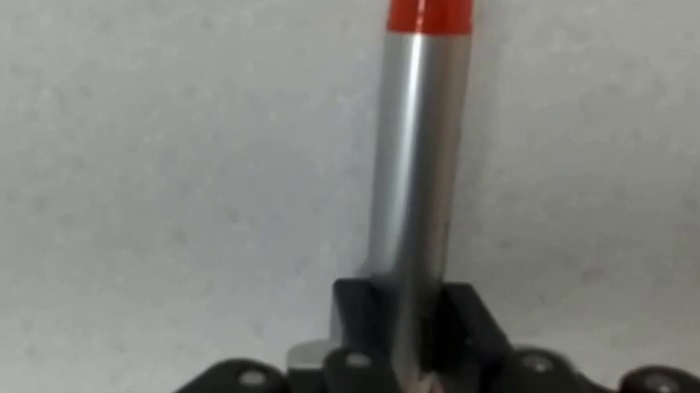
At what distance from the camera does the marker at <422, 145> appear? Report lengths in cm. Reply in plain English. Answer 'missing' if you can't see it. About 15.5 cm.
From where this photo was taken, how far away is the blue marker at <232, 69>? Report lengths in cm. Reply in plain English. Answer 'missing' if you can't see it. missing
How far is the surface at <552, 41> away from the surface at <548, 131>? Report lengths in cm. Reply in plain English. 1.9 cm or so.
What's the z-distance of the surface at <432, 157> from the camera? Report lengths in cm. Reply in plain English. That's 15.6 cm.
